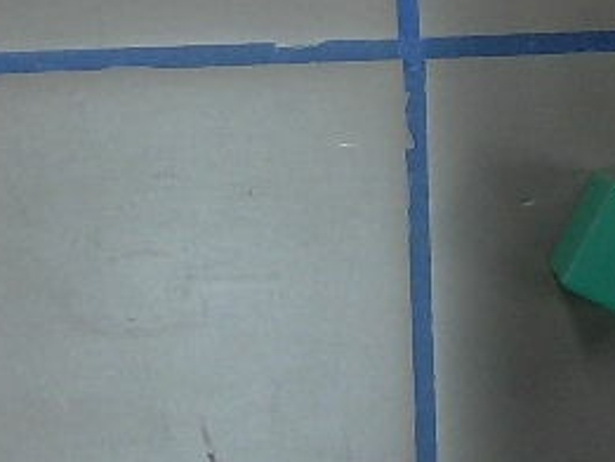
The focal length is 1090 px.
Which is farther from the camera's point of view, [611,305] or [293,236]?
[293,236]

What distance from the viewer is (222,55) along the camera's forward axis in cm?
50.5

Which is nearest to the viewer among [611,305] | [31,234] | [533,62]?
[611,305]

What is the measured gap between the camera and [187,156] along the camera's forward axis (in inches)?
20.29

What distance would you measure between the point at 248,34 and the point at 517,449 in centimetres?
23.3

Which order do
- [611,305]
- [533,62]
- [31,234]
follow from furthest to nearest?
1. [31,234]
2. [533,62]
3. [611,305]

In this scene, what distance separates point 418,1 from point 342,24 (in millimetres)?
36

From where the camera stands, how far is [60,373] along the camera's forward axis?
1.771 feet

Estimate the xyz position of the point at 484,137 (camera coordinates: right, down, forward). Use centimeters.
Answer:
(8.2, -4.3, 50.0)

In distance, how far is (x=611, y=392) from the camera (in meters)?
0.515

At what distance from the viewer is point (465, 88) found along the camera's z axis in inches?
19.55

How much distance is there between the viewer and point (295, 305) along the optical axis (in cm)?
52.2

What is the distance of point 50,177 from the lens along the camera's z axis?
523mm

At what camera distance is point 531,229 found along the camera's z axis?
50.5cm

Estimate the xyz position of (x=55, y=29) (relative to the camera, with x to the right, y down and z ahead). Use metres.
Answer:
(-0.117, -0.094, 0.511)

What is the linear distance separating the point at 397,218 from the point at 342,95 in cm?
6.3

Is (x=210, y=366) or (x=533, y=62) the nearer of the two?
(x=533, y=62)

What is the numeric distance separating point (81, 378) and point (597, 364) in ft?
0.803

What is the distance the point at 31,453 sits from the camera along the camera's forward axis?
0.548 metres

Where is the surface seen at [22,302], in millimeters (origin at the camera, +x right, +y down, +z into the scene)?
(-135, 33, 535)

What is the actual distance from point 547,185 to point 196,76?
171 millimetres

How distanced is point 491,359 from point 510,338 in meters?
0.013

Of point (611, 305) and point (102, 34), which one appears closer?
point (611, 305)
